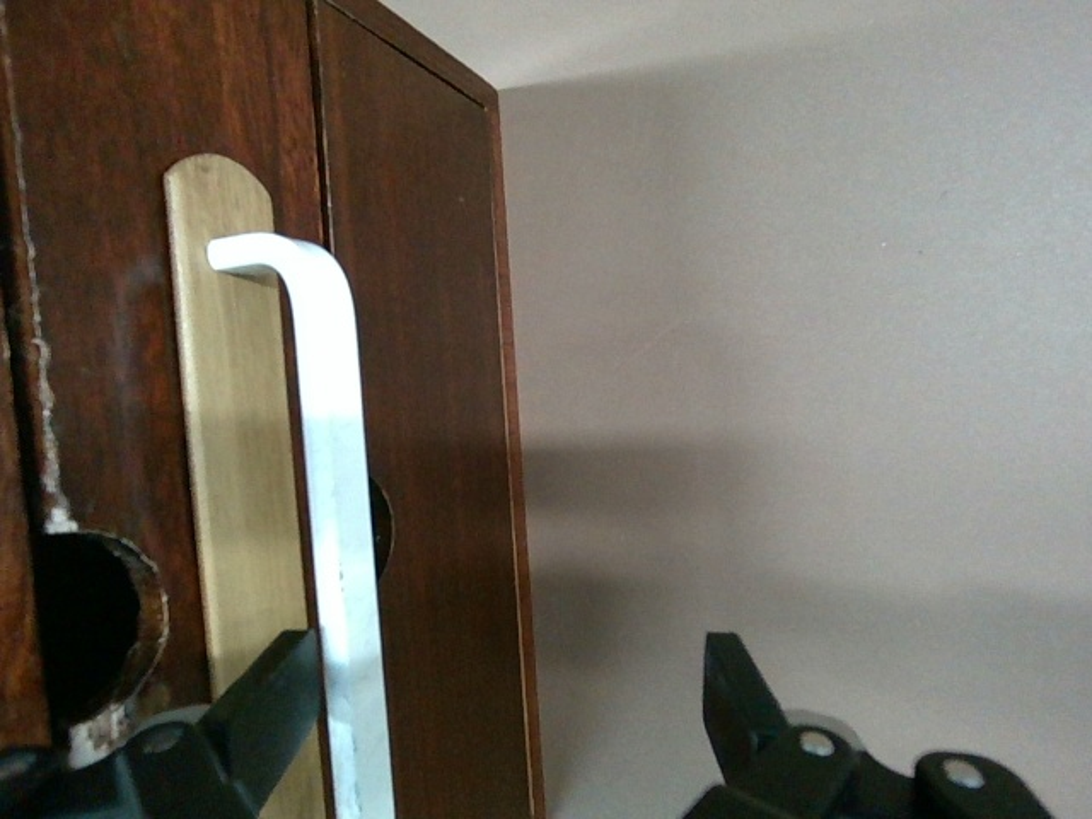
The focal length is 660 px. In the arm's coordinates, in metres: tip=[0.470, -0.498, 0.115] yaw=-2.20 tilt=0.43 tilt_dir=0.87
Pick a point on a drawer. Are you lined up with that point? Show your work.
Drawer: pixel (410, 425)
Where the gripper would land: (653, 545)
Offset right in the image ≈ -0.063 m
Offset up in the image ≈ 0.056 m
Image right, in the arm's axes = (cos(yaw), sin(yaw)) = (cos(-2.20), sin(-2.20)) = (-0.589, -0.808)
Image up, in the arm's axes = (-sin(yaw), cos(yaw)) = (0.808, -0.589)
Move = offset right × image right + offset up × image up = -0.063 × (-0.589, -0.808) + 0.056 × (0.808, -0.589) = (0.082, 0.018) m
New position = tip + move = (0.470, -0.498) + (0.082, 0.018) = (0.552, -0.480) m
Distance to move = √(0.082² + 0.018²) = 0.084 m
Lined up (within 0.02 m)? 0.084 ≥ 0.02, so no
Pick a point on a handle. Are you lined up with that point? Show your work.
Handle: pixel (335, 511)
Where the gripper would land: (653, 545)
Offset right in the image ≈ -0.020 m
Offset up in the image ≈ 0.045 m
Image right, in the arm's axes = (cos(yaw), sin(yaw)) = (cos(-2.20), sin(-2.20)) = (-0.589, -0.808)
Image up, in the arm's axes = (-sin(yaw), cos(yaw)) = (0.808, -0.589)
Move = offset right × image right + offset up × image up = -0.020 × (-0.589, -0.808) + 0.045 × (0.808, -0.589) = (0.048, -0.010) m
New position = tip + move = (0.470, -0.498) + (0.048, -0.010) = (0.518, -0.508) m
Distance to move = √(0.048² + (-0.010)²) = 0.049 m
Lined up (within 0.02 m)? 0.049 ≥ 0.02, so no
